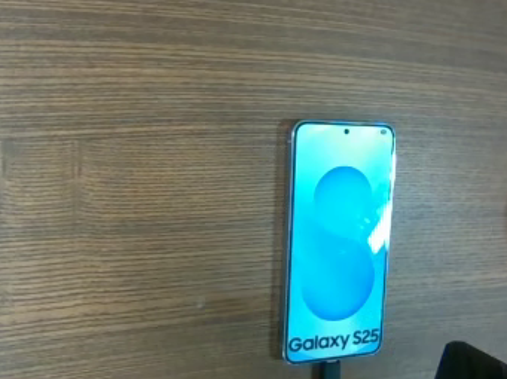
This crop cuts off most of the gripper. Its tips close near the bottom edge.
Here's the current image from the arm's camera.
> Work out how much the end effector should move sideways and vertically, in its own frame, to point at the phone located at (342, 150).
You'd move 8.2 cm right and 2.9 cm down.
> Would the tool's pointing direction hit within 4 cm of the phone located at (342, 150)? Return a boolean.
False
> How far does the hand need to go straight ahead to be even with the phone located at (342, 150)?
Something like 19.9 cm.
